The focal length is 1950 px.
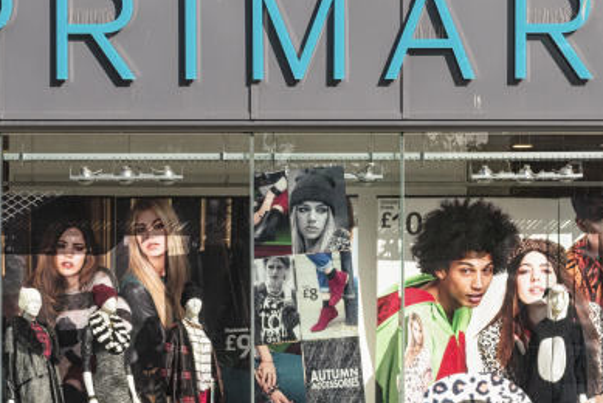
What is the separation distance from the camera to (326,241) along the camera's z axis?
650 inches

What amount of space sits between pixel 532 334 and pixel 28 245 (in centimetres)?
432

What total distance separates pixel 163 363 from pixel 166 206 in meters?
1.32

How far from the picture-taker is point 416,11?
52.9 ft

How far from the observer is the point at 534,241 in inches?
651

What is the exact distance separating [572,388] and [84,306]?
4.19 metres

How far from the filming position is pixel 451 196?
16.5m

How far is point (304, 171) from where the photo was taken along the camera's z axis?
1641 centimetres

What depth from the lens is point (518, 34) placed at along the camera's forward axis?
16.1 m

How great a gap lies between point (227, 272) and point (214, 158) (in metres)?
0.96

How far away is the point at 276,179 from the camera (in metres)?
16.4

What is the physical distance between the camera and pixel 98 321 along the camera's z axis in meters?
16.4

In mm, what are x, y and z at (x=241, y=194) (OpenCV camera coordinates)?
(-506, -58, 16350)

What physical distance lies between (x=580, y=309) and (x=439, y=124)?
78.4 inches

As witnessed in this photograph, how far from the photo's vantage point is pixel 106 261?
16403 millimetres

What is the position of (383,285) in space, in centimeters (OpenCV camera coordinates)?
(70, 72, 1650)

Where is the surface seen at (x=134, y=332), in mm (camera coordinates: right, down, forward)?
(-1412, 1104, 16405)

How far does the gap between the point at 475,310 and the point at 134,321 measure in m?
2.89
